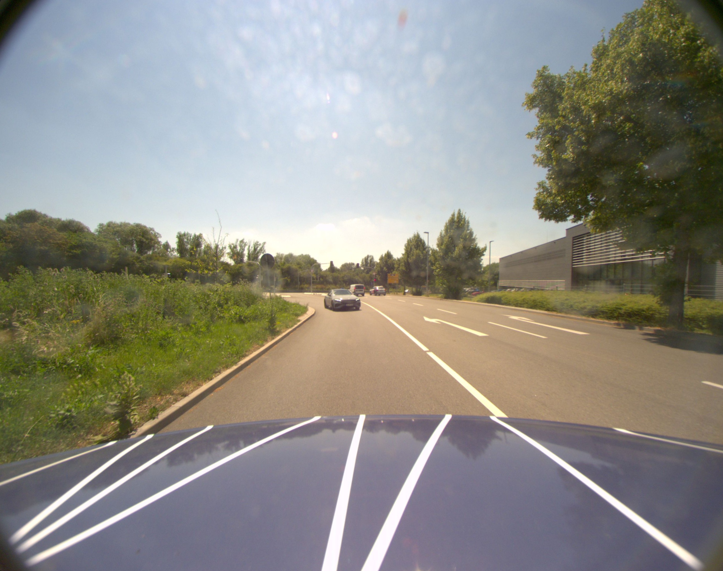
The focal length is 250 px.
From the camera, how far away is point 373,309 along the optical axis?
60.5 ft

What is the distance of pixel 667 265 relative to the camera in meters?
7.64

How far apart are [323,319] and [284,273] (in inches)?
2513

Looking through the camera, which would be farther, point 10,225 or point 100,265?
point 10,225

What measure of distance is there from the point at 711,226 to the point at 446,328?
7960 mm

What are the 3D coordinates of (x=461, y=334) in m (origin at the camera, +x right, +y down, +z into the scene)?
(3.14, 1.48, 8.07)

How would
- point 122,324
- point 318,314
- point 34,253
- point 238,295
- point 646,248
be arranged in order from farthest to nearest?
point 34,253 → point 318,314 → point 238,295 → point 646,248 → point 122,324

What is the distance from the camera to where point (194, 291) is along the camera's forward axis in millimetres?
9638

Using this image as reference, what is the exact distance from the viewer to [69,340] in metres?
4.81

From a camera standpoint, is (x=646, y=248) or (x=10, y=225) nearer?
(x=646, y=248)

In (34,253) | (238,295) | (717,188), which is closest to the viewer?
(717,188)

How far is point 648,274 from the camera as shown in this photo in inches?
312

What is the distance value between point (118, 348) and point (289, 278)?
67.4 metres

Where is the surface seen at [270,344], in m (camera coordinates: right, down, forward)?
(-2.67, 1.61, 7.32)

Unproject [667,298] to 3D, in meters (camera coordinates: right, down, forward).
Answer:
(9.05, 0.31, 7.54)

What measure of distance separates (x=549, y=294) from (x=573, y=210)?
1035 centimetres

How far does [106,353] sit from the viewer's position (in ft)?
16.5

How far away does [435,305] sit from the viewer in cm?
1951

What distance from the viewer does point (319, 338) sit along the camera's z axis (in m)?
8.46

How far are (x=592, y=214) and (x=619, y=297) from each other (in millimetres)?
7476

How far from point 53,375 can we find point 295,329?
650 centimetres

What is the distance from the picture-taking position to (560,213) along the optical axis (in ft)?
35.3

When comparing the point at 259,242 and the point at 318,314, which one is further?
the point at 259,242
